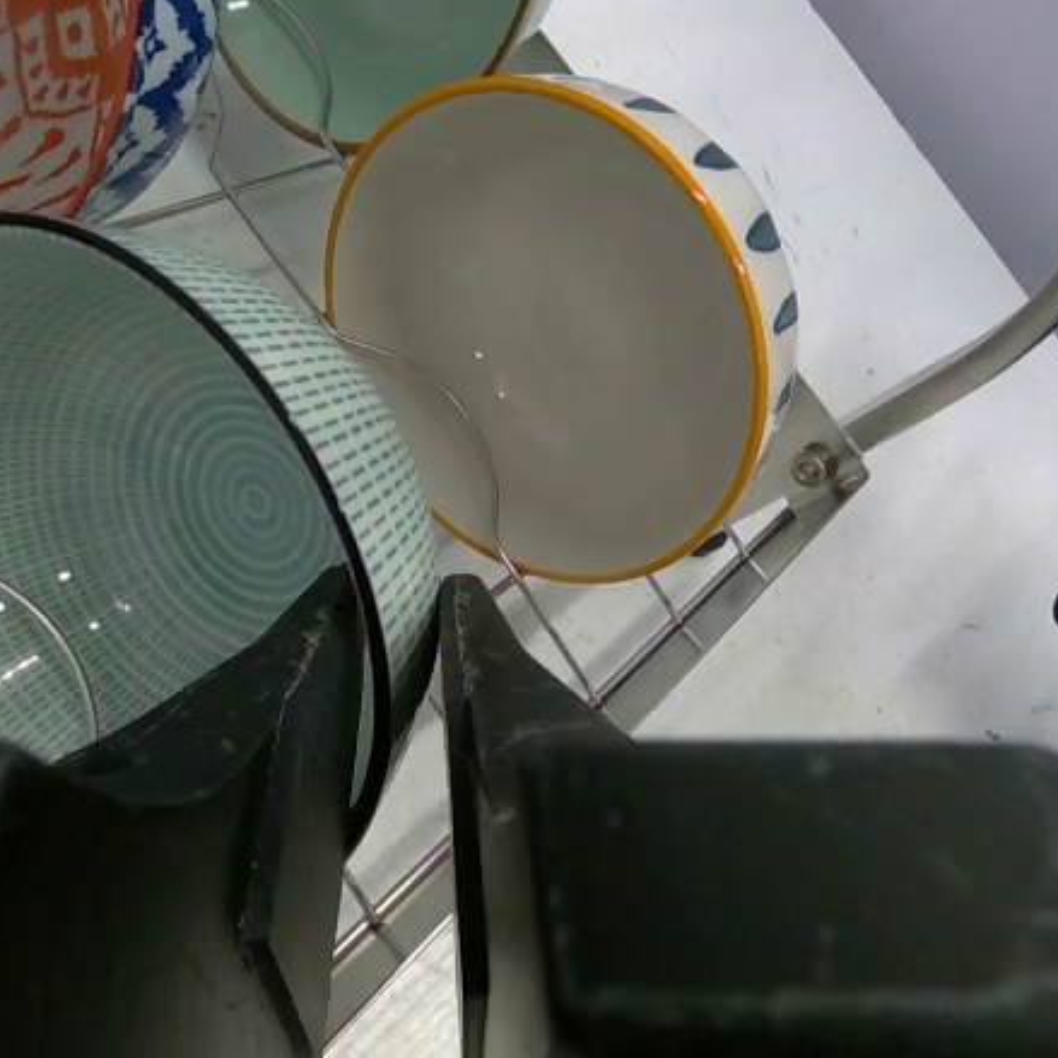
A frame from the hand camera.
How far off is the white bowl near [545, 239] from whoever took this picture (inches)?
7.6 inches
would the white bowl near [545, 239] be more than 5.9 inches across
no
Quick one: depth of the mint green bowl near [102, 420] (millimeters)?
163 millimeters
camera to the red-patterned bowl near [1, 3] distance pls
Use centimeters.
20.2 centimeters
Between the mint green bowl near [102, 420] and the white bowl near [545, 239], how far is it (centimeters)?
9.4 centimeters
